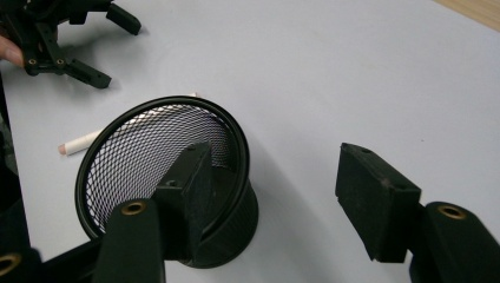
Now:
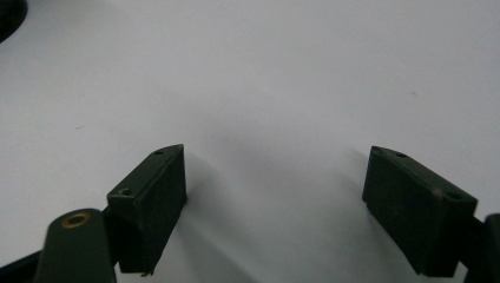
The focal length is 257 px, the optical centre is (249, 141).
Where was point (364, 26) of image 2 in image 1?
out of view
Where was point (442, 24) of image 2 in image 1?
out of view
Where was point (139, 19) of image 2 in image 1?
[348, 258]
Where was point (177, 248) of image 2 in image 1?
out of view
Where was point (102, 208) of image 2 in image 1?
on the gripper
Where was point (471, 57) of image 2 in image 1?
out of view
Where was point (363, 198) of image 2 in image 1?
on the gripper
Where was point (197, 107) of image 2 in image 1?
out of view
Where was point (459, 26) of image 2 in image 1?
out of view
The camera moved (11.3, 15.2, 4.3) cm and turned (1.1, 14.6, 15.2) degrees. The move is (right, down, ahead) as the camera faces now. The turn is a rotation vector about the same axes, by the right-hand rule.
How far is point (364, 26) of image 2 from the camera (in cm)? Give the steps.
Same point in image 1: out of view, so can't triangulate
Estimated depth ≈ 15.6 cm
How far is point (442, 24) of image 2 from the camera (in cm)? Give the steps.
Same point in image 1: out of view, so can't triangulate
Estimated depth ≈ 15.7 cm
